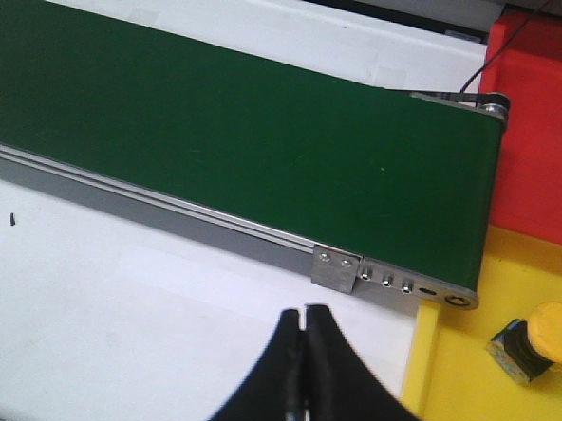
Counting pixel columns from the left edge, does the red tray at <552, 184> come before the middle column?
No
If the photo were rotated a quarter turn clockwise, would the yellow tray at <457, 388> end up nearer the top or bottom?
Bottom
